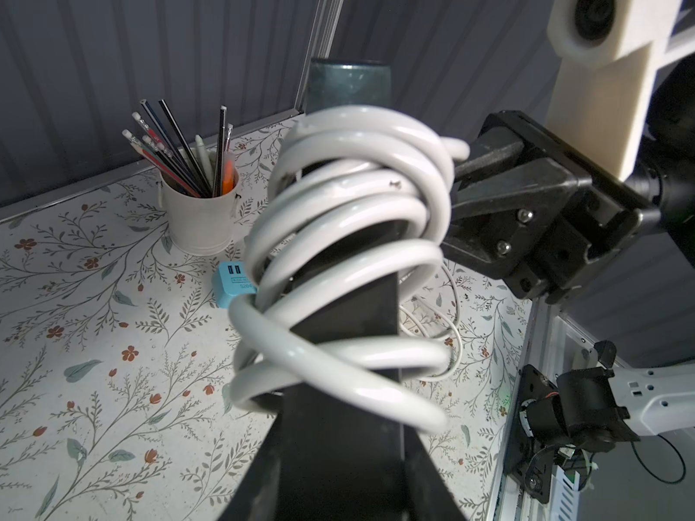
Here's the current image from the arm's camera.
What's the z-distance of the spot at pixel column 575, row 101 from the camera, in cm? 14.1 centimetres
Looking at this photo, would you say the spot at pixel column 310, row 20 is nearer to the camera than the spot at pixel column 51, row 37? nope
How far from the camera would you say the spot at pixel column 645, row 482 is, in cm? 52.2 centimetres
